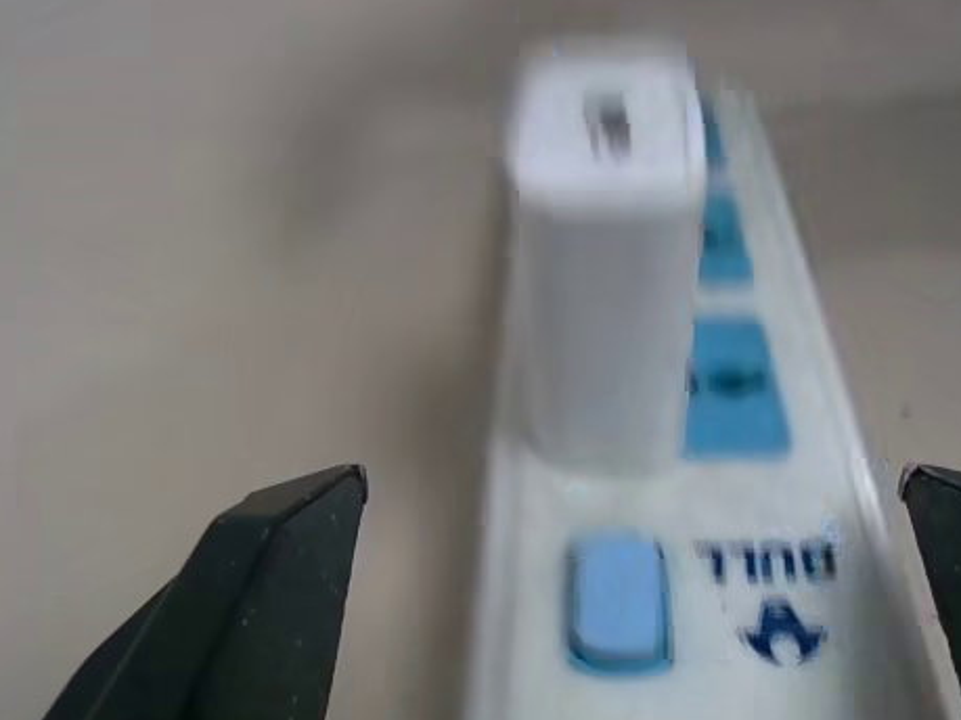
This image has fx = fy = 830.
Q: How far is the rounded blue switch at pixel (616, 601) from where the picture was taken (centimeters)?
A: Roughly 11.0 cm.
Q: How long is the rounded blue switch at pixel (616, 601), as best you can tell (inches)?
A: close to 0.8 in
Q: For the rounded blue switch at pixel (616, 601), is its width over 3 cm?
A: nope
